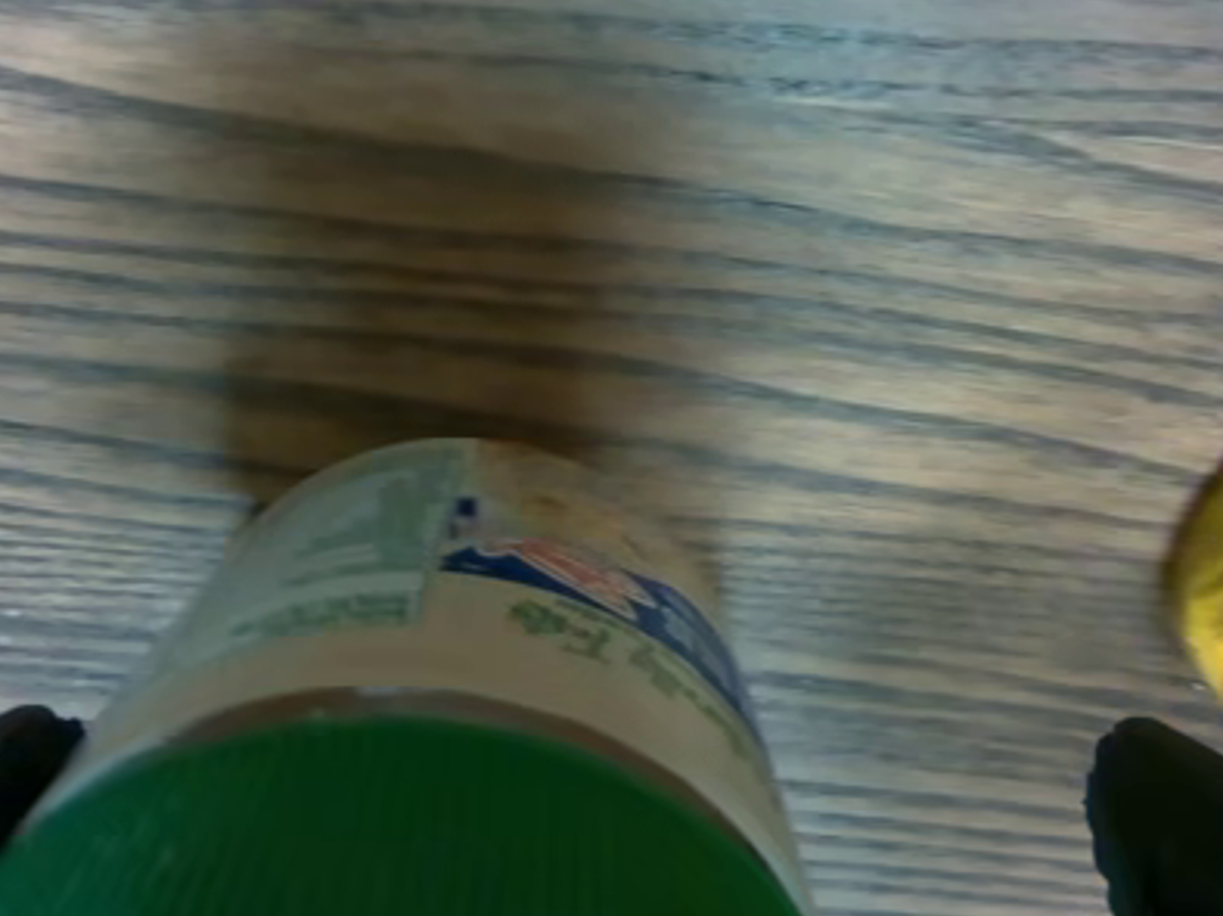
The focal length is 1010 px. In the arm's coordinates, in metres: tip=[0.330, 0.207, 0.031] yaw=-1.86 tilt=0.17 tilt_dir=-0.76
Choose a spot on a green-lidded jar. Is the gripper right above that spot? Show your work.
Green-lidded jar: at (423, 756)
Going straight down, the gripper lands at: (589, 586)
Error right in the image: about -0.014 m
Error up in the image: about 0.021 m (measured parallel to the ground, though from here the point appears below the landing spot)
Image right, in the arm's axes = (cos(yaw), sin(yaw)) = (cos(-1.86), sin(-1.86)) = (-0.285, -0.958)
Image up, in the arm's axes = (-sin(yaw), cos(yaw)) = (0.958, -0.285)
Move = error right * image right + error up * image up = -0.014 * (-0.285, -0.958) + 0.021 * (0.958, -0.285) = (0.024, 0.007) m
New position = tip + move = (0.330, 0.207) + (0.024, 0.007) = (0.354, 0.214) m
Length of the move = sqrt(0.024^2 + 0.007^2) = 0.025 m
Lined up (within 0.02 m)? 0.025 >= 0.02, so no
